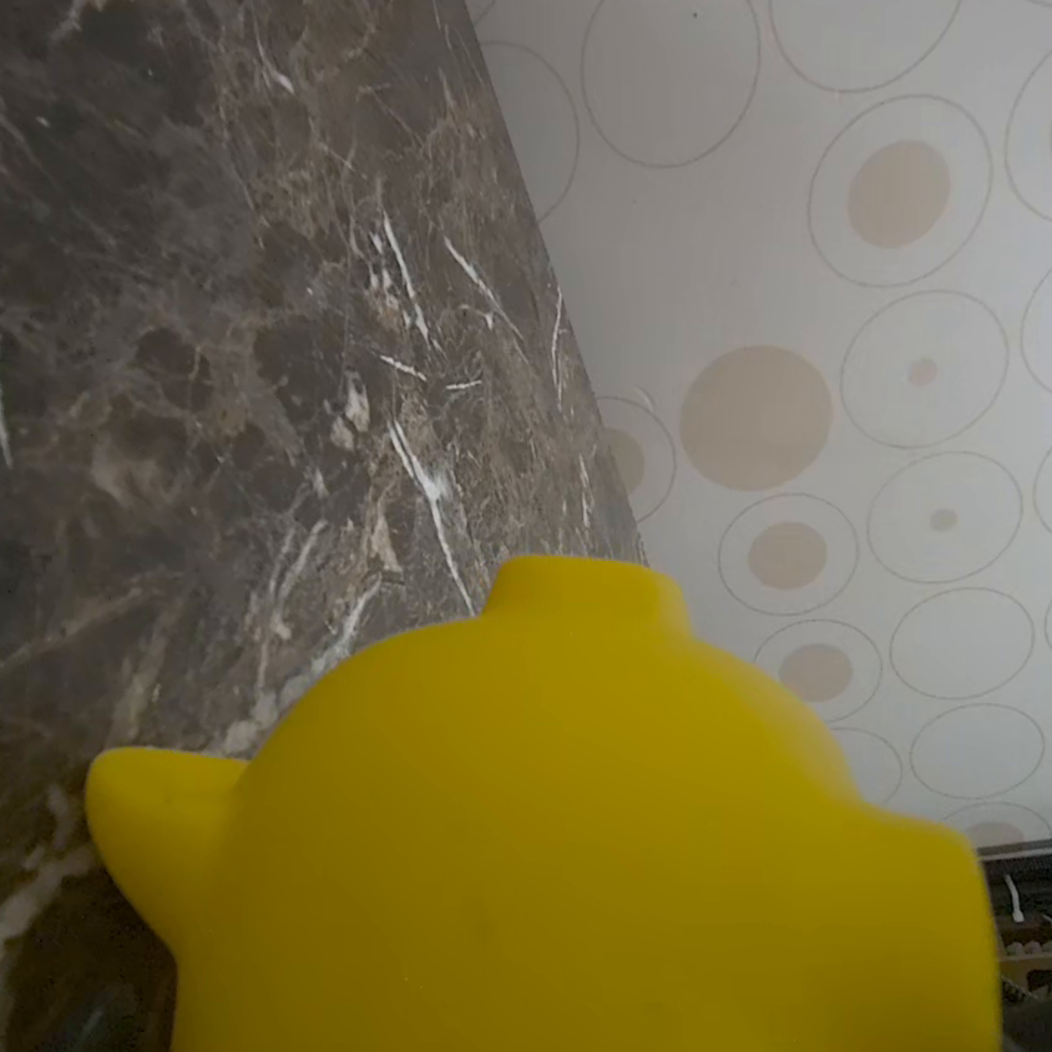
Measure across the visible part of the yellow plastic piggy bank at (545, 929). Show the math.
True size ≈ 9.3 cm
Opposite edges: (157, 929), (992, 929)
Size in pixels = 992 - 157 = 835 px
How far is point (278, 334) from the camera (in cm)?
19.4
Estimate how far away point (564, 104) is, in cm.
51.4
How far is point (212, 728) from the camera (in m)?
0.14
